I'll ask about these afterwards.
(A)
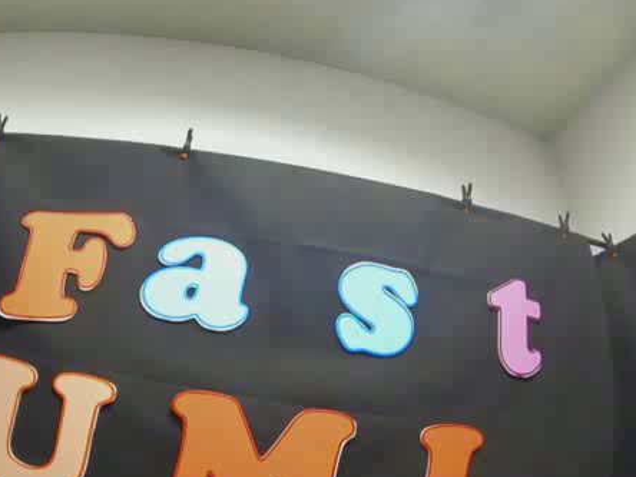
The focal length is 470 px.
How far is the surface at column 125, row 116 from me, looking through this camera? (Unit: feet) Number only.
6.1
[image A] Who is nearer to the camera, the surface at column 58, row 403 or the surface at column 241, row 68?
surface at column 58, row 403
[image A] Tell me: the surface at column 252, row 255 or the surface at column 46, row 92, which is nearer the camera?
surface at column 252, row 255
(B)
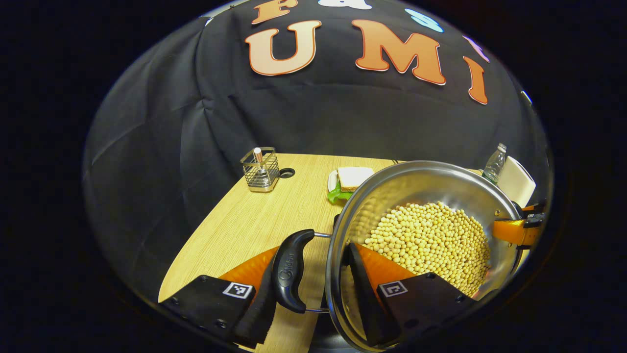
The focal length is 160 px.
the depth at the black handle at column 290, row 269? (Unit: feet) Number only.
0.3
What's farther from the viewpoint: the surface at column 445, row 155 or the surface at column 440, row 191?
surface at column 445, row 155
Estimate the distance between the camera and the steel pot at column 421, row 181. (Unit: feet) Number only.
0.6
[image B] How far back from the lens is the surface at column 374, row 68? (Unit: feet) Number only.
1.2
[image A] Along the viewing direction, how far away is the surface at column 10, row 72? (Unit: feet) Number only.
6.0
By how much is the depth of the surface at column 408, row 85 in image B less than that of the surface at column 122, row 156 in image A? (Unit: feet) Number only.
2.2
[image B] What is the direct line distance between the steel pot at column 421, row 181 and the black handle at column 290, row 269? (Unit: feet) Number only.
0.6
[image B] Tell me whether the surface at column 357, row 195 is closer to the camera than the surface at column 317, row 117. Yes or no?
yes
